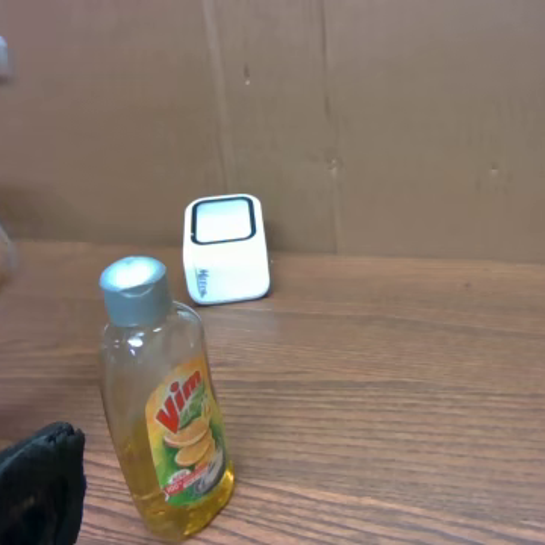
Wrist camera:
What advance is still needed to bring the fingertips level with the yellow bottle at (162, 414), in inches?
about 4.9 inches

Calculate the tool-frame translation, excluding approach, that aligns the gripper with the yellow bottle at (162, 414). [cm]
left: 9.3 centimetres / down: 10.0 centimetres

